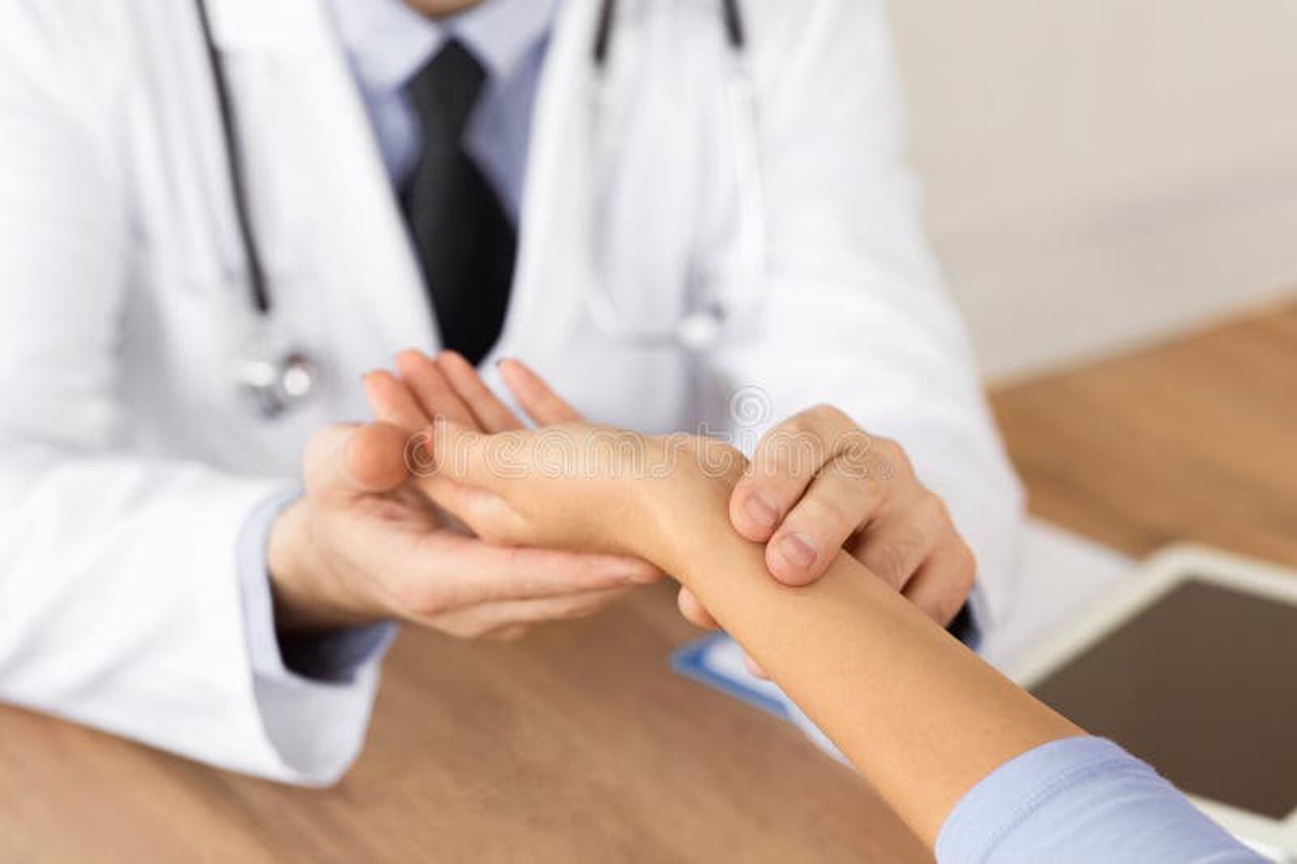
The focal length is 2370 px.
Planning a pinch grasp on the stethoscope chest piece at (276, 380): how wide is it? 0.04 m.
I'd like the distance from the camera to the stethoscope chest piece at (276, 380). 1.46 m.
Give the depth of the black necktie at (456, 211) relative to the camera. 1.54 m.
